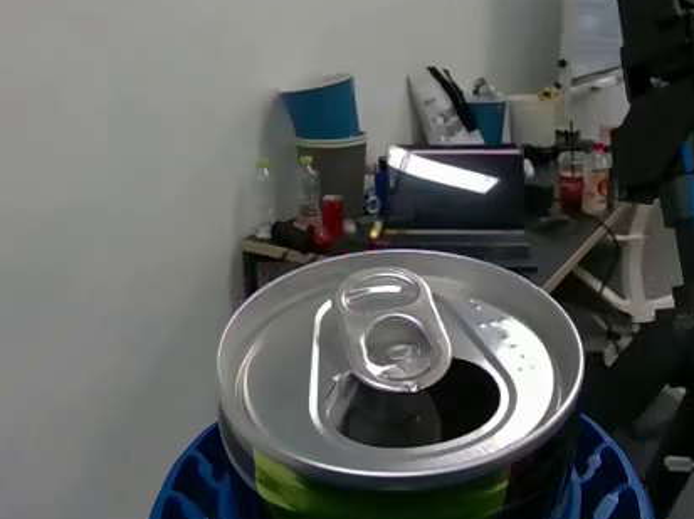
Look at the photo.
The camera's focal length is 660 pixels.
Prompt: how wide would u say the light blue bin at (331, 106) is
Answer in meters.
Response: 0.17 metres.

Prompt: What depth does the camera see the light blue bin at (331, 106) at? Answer in meters.
Response: 1.73 metres.

